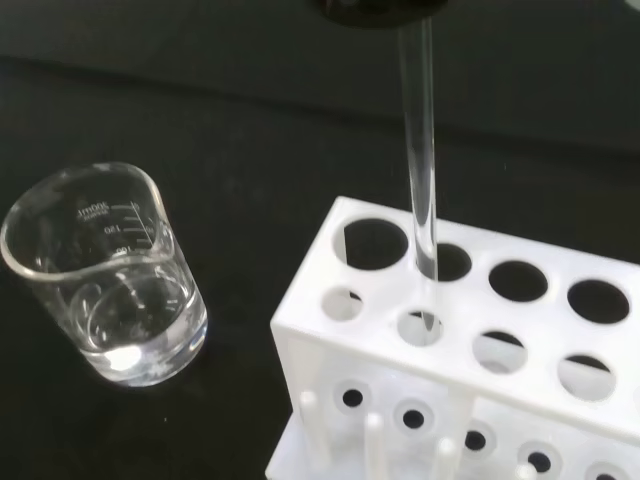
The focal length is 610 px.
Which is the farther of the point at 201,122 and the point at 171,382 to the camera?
the point at 201,122

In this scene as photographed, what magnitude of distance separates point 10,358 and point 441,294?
0.238 meters

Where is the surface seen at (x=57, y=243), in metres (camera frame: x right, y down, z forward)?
(-0.124, 0.001, 0.289)

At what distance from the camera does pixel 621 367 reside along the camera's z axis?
20.8 cm

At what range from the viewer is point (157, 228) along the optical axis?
0.850 ft

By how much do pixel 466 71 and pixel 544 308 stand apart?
28.3 centimetres

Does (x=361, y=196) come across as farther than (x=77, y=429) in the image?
Yes

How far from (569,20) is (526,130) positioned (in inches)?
5.61

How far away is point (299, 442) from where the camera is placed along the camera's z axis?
0.285 metres

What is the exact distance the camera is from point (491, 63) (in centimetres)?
46.5

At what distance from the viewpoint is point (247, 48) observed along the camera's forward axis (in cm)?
50.3

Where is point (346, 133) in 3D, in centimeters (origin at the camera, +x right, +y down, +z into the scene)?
(1.6, -7.6, 42.7)

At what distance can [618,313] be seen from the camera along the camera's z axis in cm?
32.0

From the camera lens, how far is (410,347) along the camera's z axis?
21.8cm

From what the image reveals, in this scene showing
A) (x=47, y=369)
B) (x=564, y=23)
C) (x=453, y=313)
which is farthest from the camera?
(x=564, y=23)

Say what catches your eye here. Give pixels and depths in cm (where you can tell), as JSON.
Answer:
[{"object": "white test tube rack", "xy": [470, 339], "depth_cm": 21.9}, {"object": "clear glass rod", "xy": [420, 150]}, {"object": "small glass beaker", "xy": [104, 275]}]

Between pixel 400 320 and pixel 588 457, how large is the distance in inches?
4.58

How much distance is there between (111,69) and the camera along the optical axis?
498 millimetres
